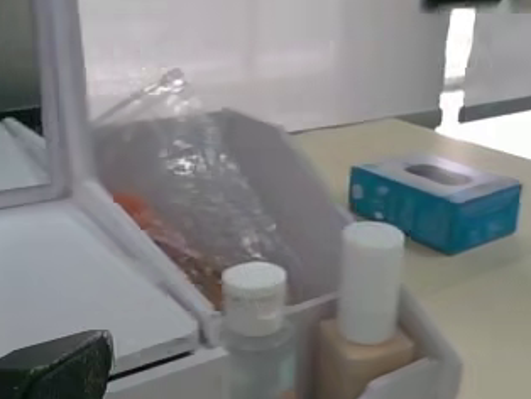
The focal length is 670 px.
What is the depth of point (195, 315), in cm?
20.6
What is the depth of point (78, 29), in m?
0.251
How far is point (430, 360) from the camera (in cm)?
27.8
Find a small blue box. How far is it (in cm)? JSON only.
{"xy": [435, 200], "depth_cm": 52.3}
